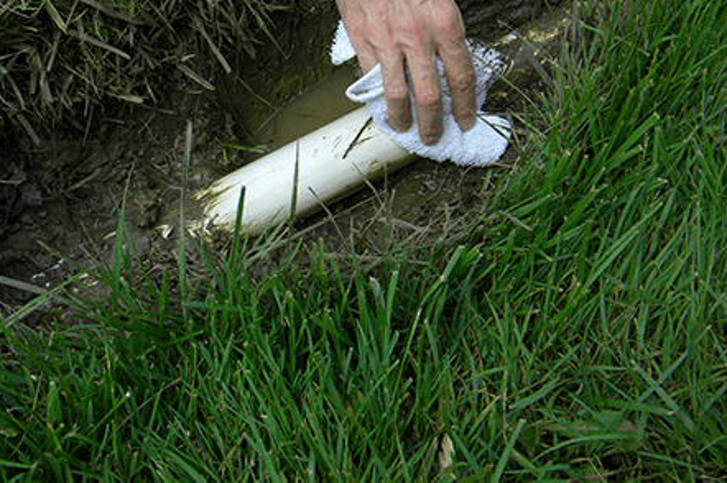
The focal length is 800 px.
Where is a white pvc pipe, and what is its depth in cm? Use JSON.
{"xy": [301, 176], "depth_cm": 65.1}
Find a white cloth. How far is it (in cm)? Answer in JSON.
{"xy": [453, 135], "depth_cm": 65.2}
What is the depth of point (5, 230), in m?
0.659
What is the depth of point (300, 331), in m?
0.542
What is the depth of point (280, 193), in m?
0.650
